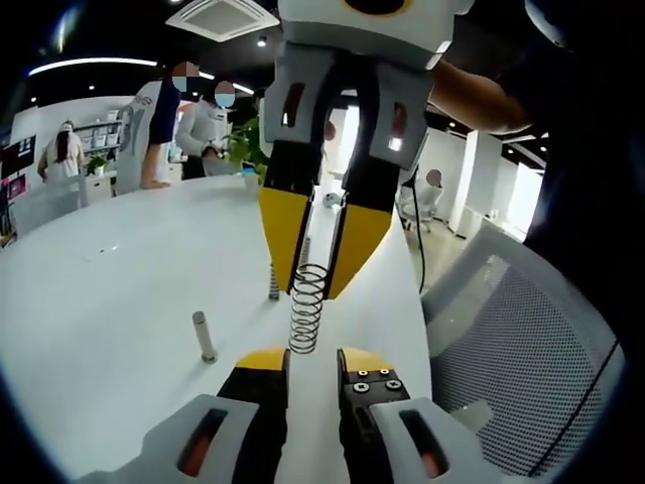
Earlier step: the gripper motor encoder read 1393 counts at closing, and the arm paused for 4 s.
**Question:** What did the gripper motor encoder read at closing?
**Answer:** The gripper motor encoder read 1393 counts at closing.

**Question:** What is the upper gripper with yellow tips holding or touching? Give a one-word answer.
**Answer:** Spring

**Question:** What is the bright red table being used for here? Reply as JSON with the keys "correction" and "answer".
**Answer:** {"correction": "The table is white, not bright red.", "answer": "Small metal parts are standing on it."}

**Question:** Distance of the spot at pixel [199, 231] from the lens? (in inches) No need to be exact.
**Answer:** 17 inches

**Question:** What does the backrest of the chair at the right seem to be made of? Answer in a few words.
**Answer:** Grey woven mesh

